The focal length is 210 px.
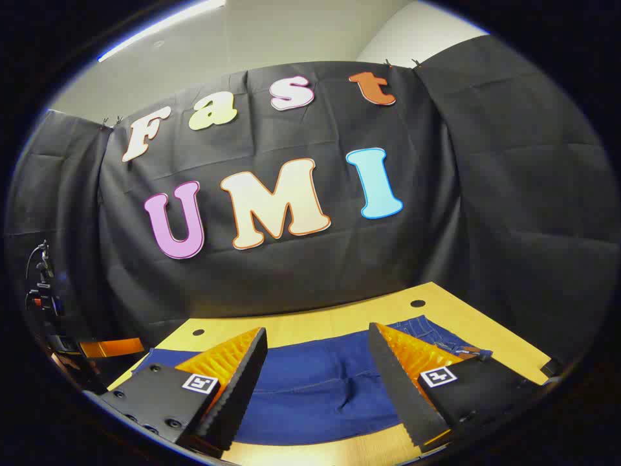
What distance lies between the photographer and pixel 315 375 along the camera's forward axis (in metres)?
0.374

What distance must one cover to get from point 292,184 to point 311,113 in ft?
1.228

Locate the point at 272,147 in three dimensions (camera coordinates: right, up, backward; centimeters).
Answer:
(-14.8, 38.0, -74.8)

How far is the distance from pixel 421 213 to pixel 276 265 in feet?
2.002

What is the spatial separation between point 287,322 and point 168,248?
0.565m

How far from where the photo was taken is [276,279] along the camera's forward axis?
752mm

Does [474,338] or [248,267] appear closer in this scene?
[474,338]

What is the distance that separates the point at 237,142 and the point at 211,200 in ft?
0.945

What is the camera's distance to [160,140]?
2.185 ft

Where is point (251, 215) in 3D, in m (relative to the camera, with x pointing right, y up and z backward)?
(-0.212, 0.071, -0.738)

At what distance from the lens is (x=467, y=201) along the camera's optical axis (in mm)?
762

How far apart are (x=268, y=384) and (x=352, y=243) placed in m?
0.584

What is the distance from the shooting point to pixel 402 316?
56.7 cm

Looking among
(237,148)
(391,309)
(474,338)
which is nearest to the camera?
(474,338)

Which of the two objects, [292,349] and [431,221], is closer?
[292,349]

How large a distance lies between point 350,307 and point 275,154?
0.704 meters

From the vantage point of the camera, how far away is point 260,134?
0.746 meters

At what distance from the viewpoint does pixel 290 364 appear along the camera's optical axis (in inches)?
16.91

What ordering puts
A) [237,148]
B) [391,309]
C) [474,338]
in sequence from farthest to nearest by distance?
[237,148] → [391,309] → [474,338]

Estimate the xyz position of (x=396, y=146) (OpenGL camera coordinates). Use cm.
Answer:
(35.9, 41.4, -75.9)

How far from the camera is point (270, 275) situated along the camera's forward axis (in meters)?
0.749

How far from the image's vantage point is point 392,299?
68.9 centimetres

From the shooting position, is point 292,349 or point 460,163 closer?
point 292,349
